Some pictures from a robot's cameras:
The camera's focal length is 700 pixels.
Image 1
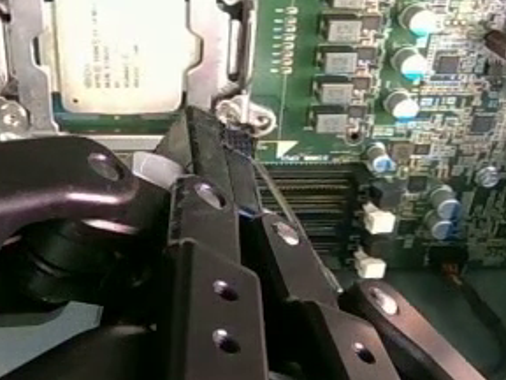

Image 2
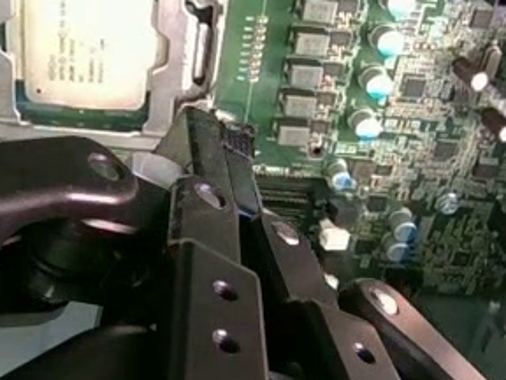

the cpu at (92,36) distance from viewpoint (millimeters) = 204
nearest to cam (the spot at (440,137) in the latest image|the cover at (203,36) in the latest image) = cover at (203,36) in the latest image
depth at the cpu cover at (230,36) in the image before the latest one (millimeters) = 212
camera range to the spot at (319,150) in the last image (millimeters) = 241
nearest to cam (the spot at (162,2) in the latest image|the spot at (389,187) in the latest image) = spot at (162,2) in the latest image
